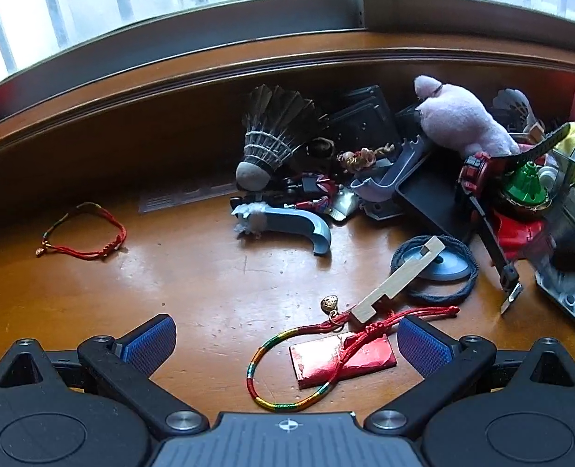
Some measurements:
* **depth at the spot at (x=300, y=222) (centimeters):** 24.5
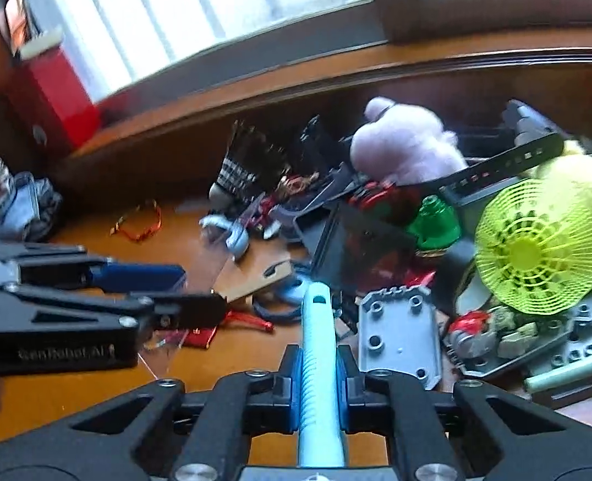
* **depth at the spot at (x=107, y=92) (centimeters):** 71.3
